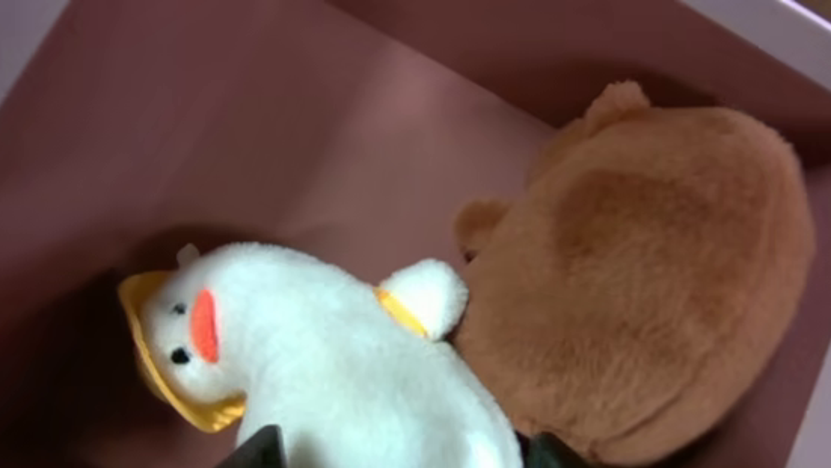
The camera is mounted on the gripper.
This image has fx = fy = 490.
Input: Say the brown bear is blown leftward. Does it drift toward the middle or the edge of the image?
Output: the middle
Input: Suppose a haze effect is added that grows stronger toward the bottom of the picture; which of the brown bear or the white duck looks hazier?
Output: the white duck
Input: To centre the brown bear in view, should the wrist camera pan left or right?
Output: right
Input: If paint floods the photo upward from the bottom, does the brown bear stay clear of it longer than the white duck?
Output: yes
